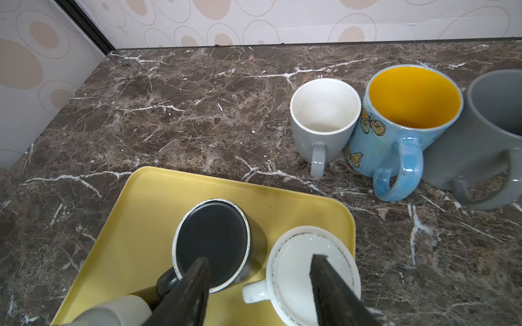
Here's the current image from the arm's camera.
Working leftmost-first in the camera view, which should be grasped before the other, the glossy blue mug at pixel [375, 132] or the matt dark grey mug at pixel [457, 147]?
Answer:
the glossy blue mug
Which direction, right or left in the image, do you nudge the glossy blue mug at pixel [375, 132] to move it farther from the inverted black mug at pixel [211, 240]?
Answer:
right
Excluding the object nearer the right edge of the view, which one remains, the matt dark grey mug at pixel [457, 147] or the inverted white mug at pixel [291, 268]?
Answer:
the inverted white mug
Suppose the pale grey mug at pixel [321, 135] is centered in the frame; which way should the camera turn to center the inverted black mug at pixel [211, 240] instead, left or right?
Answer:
left
